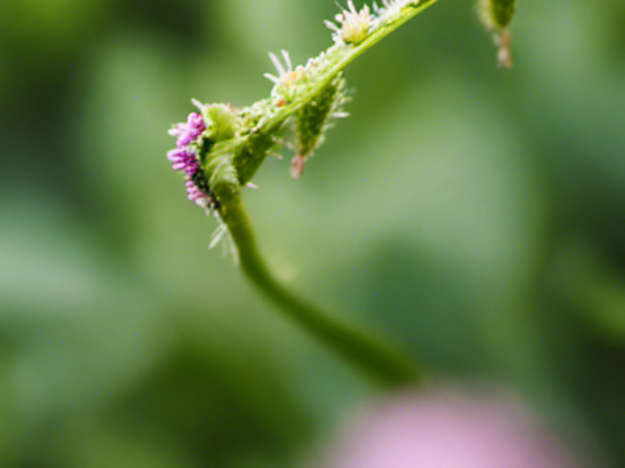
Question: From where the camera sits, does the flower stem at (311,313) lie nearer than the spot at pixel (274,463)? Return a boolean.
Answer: True

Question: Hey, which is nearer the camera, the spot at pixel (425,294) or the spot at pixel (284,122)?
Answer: spot at pixel (284,122)

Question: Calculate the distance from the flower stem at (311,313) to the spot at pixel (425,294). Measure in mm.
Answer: 68

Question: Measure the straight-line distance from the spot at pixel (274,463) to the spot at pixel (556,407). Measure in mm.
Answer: 27

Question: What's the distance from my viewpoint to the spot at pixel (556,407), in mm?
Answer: 156

